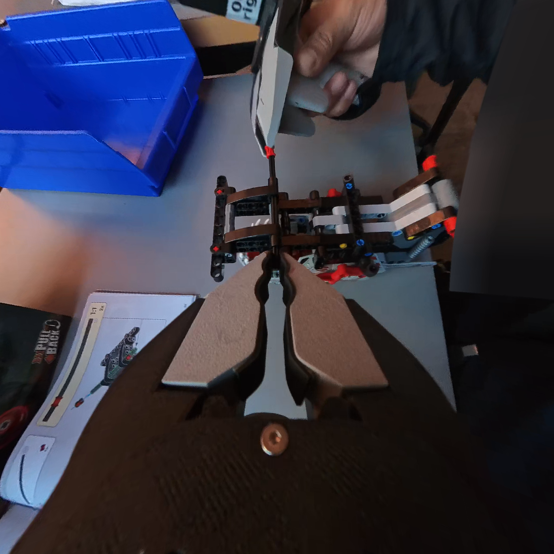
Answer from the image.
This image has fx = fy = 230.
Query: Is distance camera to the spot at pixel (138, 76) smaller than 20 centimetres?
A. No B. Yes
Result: A. No
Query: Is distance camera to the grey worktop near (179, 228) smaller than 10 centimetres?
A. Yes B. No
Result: B. No
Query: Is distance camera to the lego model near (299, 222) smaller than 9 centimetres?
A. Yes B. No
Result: B. No
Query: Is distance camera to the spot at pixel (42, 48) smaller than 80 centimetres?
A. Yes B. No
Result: A. Yes
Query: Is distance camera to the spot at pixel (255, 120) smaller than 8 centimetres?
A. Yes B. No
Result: B. No
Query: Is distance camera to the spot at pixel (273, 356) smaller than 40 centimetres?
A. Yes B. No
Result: A. Yes
